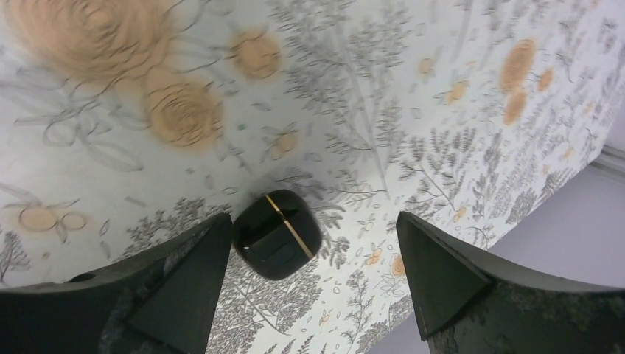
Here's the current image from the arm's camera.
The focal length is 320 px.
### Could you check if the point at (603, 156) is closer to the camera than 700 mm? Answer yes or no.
Yes.

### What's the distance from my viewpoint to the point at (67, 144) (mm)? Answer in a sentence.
The camera is separated from the point at (67, 144) by 114 mm.

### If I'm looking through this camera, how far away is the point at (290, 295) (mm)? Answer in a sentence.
Judging by eye, the point at (290, 295) is 229 mm from the camera.

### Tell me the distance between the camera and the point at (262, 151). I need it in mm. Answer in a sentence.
The photo places the point at (262, 151) at a depth of 159 mm.

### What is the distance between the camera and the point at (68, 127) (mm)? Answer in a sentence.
In this image, the depth of the point at (68, 127) is roughly 112 mm.

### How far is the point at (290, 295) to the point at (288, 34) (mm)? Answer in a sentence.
The 3D distance between the point at (290, 295) and the point at (288, 34) comes to 172 mm.

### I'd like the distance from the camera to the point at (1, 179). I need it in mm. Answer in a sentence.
The photo places the point at (1, 179) at a depth of 109 mm.

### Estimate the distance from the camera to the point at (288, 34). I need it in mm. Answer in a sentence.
The point at (288, 34) appears at a camera distance of 137 mm.

